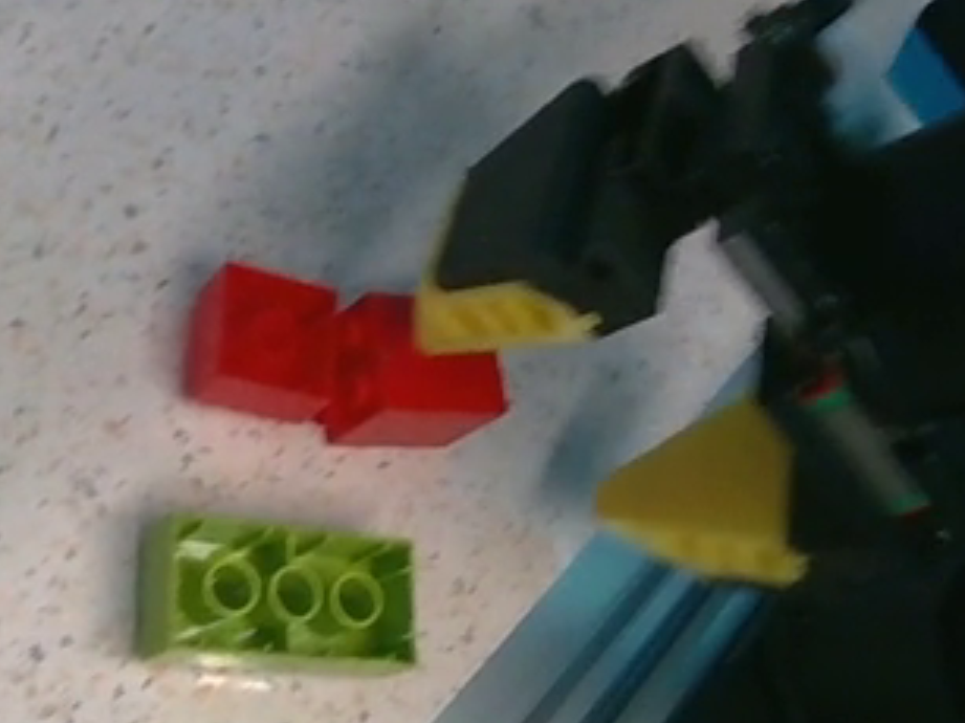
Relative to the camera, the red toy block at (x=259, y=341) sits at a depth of 30 centimeters.
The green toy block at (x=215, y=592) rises 2 centimeters from the tabletop.
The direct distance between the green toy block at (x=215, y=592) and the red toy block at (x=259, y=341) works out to 6 centimeters.
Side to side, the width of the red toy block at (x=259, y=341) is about 4 centimeters.
